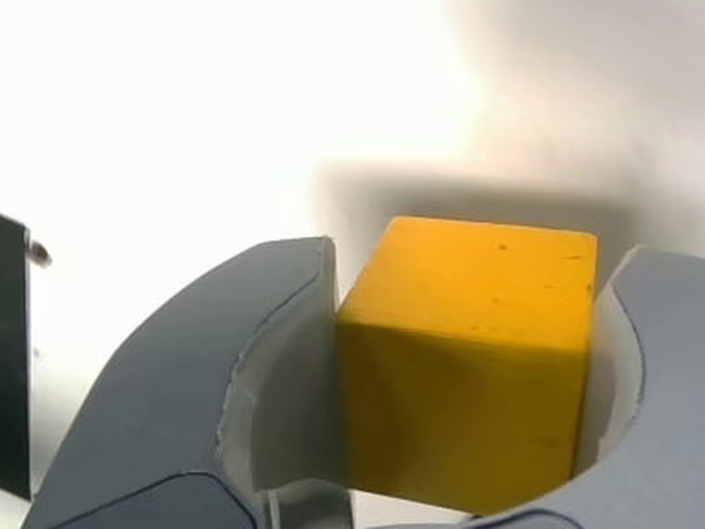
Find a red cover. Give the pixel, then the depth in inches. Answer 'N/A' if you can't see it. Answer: N/A
